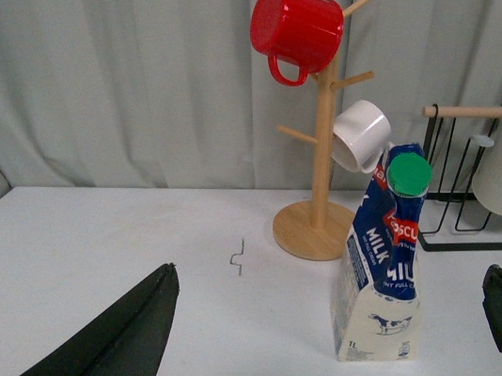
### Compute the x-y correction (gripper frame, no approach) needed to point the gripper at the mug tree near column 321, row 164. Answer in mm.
It's 32 mm right and 136 mm down.

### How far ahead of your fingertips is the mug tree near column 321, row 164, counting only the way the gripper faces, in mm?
340 mm along the approach axis.

